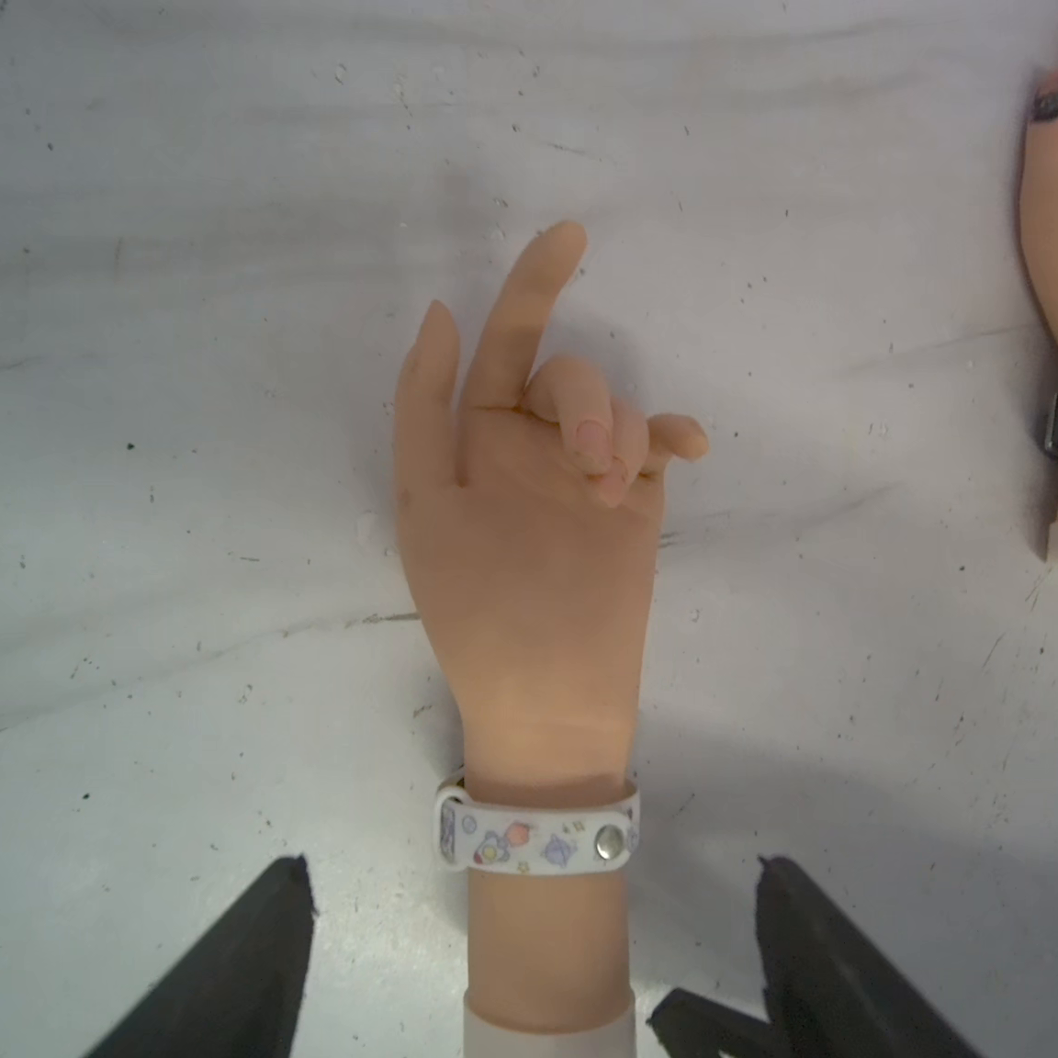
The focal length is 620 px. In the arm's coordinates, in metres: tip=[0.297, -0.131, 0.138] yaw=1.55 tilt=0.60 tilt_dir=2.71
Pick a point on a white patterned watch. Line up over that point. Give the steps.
White patterned watch: at (490, 839)
Where the gripper would land: (461, 750)
Error right in the picture: about 0.005 m
Error up in the picture: about -0.019 m
Picture right, in the arm's axes = (cos(yaw), sin(yaw)) = (cos(1.55), sin(1.55)) = (0.021, 1.000)
Picture up, in the arm's axes = (-sin(yaw), cos(yaw)) = (-1.000, 0.021)
Move = error right * picture right + error up * picture up = 0.005 * (0.021, 1.000) + (-0.019) * (-1.000, 0.021) = (0.019, 0.005) m
New position = tip + move = (0.297, -0.131) + (0.019, 0.005) = (0.316, -0.126) m
Length of the move = sqrt(0.019^2 + 0.005^2) = 0.01965 m
Already lined up (within 0.02 m)? 0.01965 < 0.02, so yes
